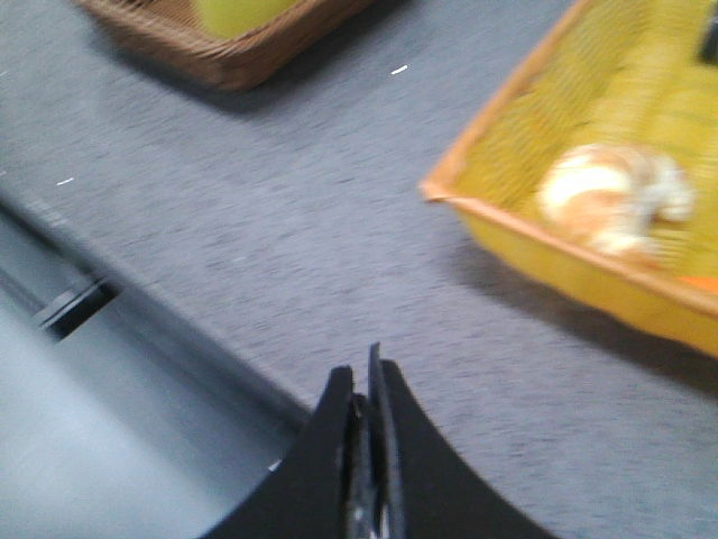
**Question:** Is it more than 10 inches from the camera to the surface at (421, 202)?
A. No
B. Yes
**Answer:** B

**Question:** Quick one: depth of the surface at (488, 202)?
A. 10.9 inches
B. 6.0 inches
**Answer:** A

**Question:** Please determine whether the surface at (147, 446) is closer to the camera than the surface at (252, 87).
A. No
B. Yes
**Answer:** A

**Question:** Find the depth of the surface at (172, 204).
A. 5.9 inches
B. 15.8 inches
C. 9.6 inches
**Answer:** B

**Question:** How far off is the surface at (309, 72) from whoever took this picture?
A. 10.5 inches
B. 37.2 inches
C. 70.0 inches
D. 19.8 inches
**Answer:** D

**Question:** Find the depth of the surface at (102, 420).
A. 22.7 inches
B. 32.2 inches
C. 45.5 inches
D. 16.1 inches
**Answer:** C

